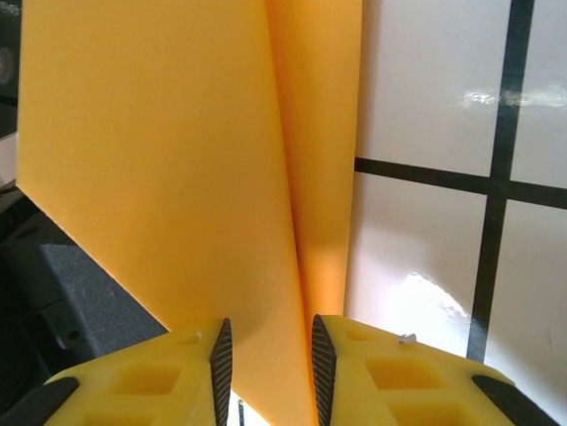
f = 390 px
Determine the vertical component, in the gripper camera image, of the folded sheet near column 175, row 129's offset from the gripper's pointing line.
Viewed through the wrist-mounted camera, the folded sheet near column 175, row 129 is displaced vertically from the gripper's boresight by 4.6 cm up.
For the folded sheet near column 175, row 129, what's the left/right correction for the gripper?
The lateral offset of the folded sheet near column 175, row 129 from the gripper fingertips is 2.2 cm to the left.
